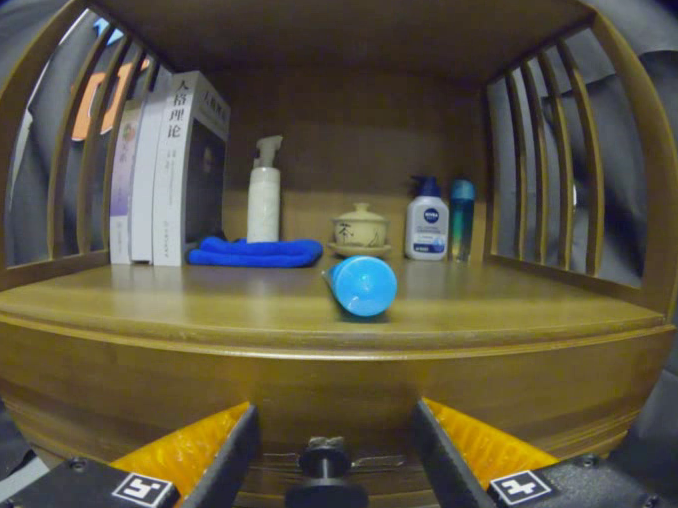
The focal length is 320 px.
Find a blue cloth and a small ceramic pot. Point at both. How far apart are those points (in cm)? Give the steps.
Blue cloth: pixel (298, 253), depth ≈ 34.0 cm
Small ceramic pot: pixel (360, 228), depth ≈ 39.7 cm
Gap across the image ≈ 8.2 cm
Depth gap = 39.7 − 34.0 = 5.7 cm
Distance = √(gap across the image² + depth gap²) = √(8.2² + 5.7²) = 10.0 cm
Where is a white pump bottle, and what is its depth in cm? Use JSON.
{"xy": [262, 193], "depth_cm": 41.1}
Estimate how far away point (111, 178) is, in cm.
29.3
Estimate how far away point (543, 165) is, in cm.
30.7
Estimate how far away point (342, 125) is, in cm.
43.9
